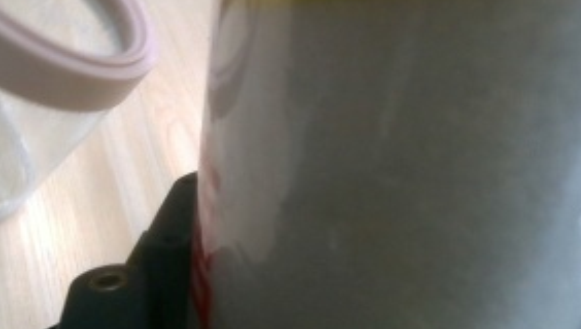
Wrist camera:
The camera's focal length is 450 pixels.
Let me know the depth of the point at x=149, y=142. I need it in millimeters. 275mm
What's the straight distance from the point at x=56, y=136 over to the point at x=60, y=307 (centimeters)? 7.2cm
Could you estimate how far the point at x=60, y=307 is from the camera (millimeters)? 171mm
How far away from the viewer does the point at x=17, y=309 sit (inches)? 6.2in
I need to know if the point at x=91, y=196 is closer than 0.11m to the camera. nope
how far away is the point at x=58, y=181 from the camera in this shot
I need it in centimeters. 20.5cm
